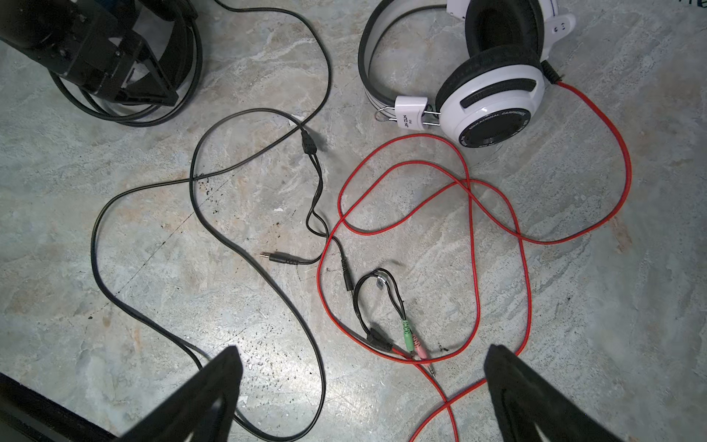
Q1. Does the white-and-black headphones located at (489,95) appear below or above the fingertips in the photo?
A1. above

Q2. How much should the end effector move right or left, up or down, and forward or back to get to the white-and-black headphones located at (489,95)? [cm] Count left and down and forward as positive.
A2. -11.6, -7.8, 18.2

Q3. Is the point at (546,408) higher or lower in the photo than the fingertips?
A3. lower

